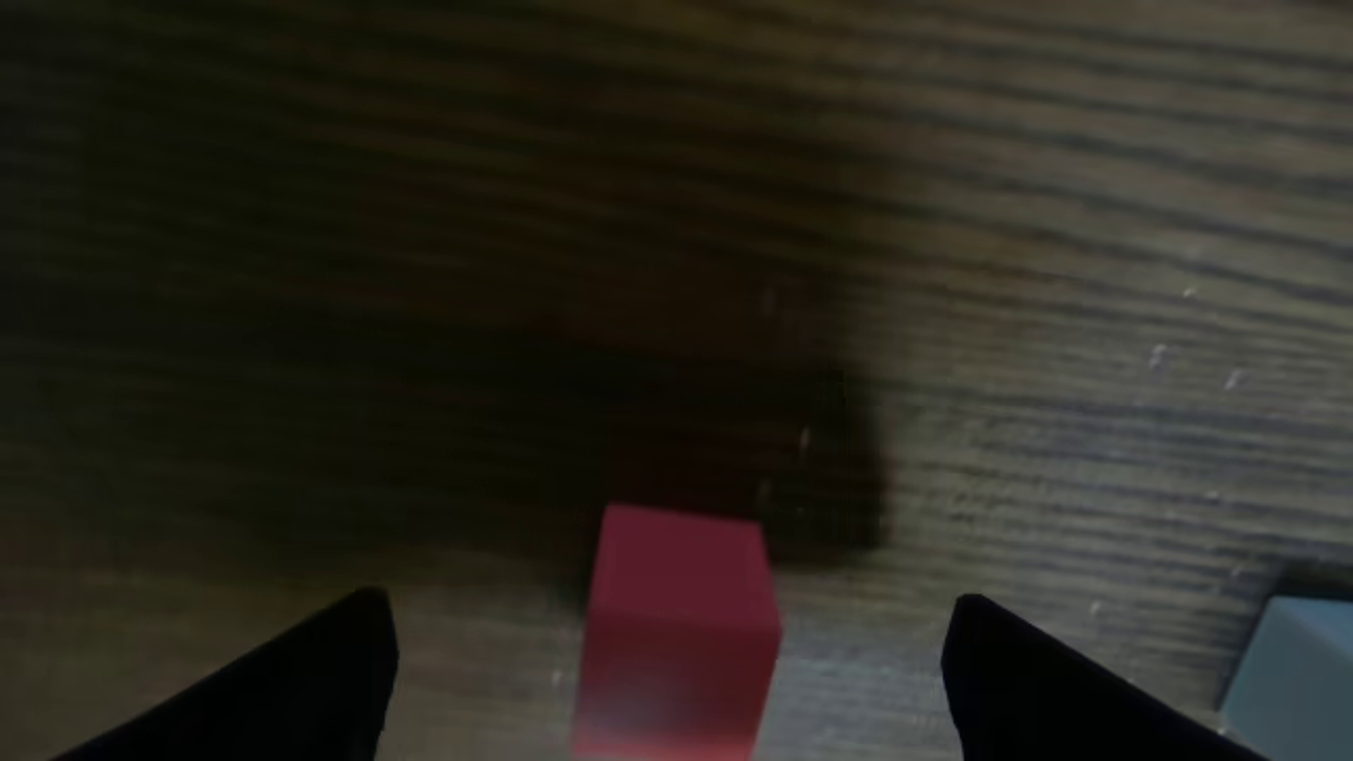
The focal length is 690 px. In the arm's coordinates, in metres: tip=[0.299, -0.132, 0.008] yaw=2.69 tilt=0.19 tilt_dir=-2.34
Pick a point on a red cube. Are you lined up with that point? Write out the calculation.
Red cube: at (677, 633)
Spot straight below the gripper: (663, 635)
Error right in the picture: about 0.002 m
Error up in the picture: about 0.005 m
Picture right, in the arm's axes = (cos(yaw), sin(yaw)) = (cos(2.69), sin(2.69)) = (-0.900, 0.436)
Picture up, in the arm's axes = (-sin(yaw), cos(yaw)) = (-0.436, -0.900)
Move = error right * picture right + error up * picture up = 0.002 * (-0.900, 0.436) + 0.005 * (-0.436, -0.900) = (-0.004, -0.004) m
Target = tip + move = (0.299, -0.132) + (-0.004, -0.004) = (0.295, -0.136) m
Length of the move = sqrt((-0.004)^2 + (-0.004)^2) = 0.006 m
Lined up (within 0.02 m)? 0.006 < 0.02, so yes
